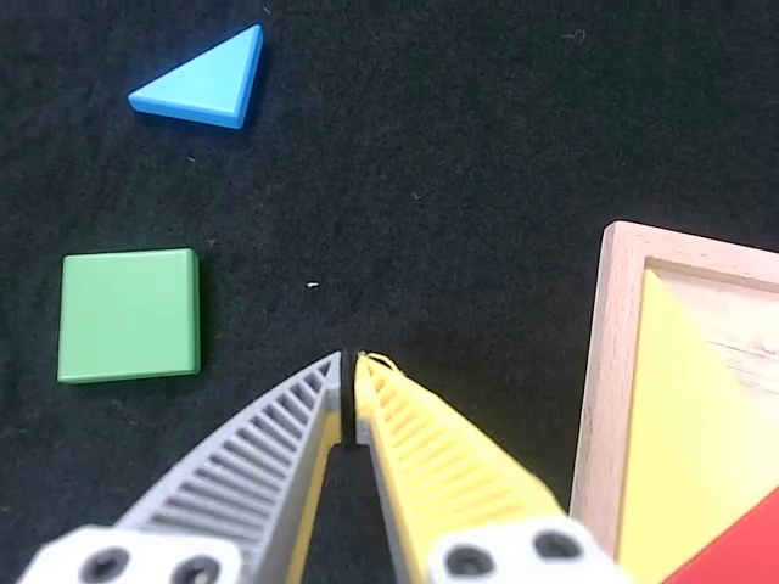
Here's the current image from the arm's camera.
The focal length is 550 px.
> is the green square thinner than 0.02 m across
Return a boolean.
false
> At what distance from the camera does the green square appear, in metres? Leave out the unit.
0.153
